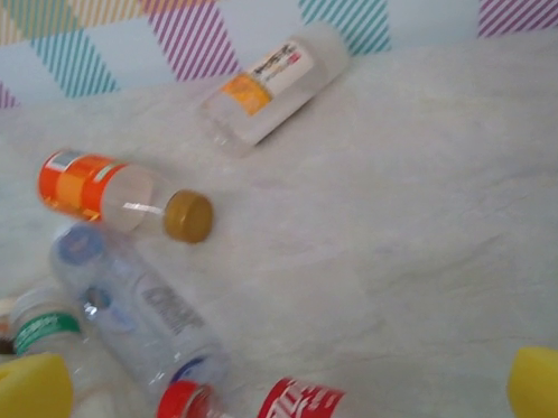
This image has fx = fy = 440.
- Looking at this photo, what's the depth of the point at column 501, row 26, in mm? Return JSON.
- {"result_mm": 432}
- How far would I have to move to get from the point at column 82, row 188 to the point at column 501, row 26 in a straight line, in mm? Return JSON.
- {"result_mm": 419}
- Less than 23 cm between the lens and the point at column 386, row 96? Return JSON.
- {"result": false}
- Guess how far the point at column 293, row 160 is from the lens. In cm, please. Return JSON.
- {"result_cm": 38.6}
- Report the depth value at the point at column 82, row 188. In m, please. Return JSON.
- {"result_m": 0.348}
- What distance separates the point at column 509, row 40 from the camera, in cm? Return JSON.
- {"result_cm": 41.4}
